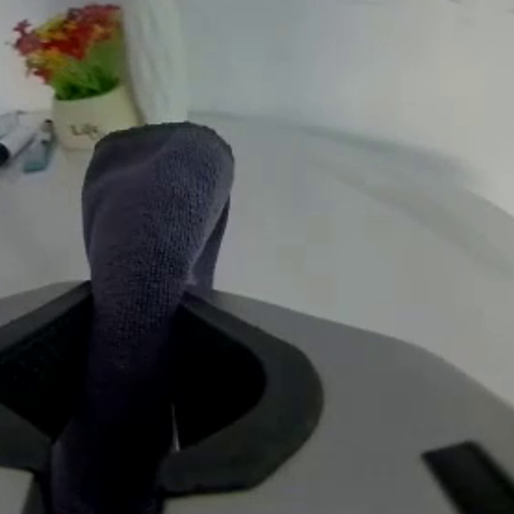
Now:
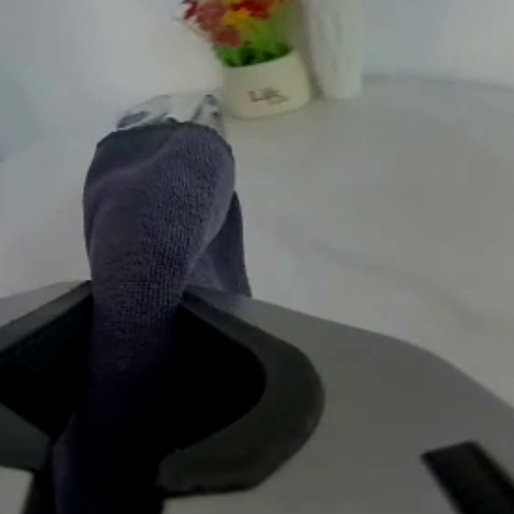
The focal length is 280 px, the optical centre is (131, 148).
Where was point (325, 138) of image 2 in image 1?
hidden
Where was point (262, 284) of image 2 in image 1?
hidden
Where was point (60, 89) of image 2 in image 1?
out of view
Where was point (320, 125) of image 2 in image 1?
hidden
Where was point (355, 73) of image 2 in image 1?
[177, 114]
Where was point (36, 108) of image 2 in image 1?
out of view
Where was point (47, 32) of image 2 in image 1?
out of view
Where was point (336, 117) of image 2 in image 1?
hidden
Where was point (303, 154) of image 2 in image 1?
hidden
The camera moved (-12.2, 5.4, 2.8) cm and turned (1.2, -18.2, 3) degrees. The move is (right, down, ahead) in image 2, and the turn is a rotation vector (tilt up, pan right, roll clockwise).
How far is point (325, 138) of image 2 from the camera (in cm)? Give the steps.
In image 1: hidden, so can't triangulate
Depth ~ 28.6 cm
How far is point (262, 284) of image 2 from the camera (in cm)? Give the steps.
In image 1: hidden, so can't triangulate
Depth ~ 19.1 cm
